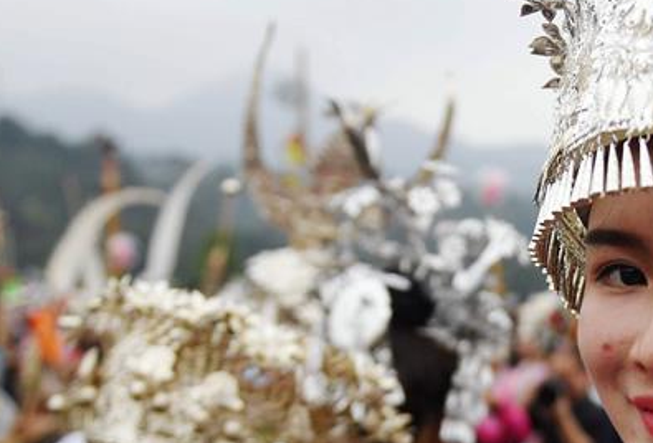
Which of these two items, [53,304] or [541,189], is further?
[53,304]

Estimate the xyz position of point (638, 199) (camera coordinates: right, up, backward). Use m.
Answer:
(0.35, 0.03, -1.22)

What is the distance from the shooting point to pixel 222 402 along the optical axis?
7.67 feet

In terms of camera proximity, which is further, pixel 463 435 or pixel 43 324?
pixel 43 324

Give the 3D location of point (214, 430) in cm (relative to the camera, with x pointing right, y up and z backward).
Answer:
(-24, -45, -234)

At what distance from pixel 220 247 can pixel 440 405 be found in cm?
467

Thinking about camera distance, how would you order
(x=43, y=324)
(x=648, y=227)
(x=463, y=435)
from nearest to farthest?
(x=648, y=227) < (x=463, y=435) < (x=43, y=324)

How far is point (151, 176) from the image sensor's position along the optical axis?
42.2m

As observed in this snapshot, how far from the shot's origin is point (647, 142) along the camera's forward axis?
1187 millimetres

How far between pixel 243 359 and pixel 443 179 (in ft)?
5.57

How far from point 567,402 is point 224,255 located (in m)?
2.87

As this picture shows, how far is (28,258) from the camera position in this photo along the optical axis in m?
32.9

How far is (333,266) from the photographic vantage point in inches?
149

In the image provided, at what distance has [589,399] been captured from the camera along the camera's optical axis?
20.6 ft

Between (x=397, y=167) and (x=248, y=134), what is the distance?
1.91ft

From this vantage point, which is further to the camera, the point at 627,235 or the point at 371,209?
the point at 371,209

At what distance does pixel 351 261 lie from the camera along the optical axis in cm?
377

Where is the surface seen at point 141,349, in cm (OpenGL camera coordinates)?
(-41, -29, -248)

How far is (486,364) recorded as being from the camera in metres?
3.57

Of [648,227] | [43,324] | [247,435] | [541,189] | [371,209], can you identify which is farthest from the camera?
[43,324]

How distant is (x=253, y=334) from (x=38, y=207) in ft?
116

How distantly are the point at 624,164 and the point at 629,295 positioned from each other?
0.16 meters

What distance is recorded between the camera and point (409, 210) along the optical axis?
3856 millimetres
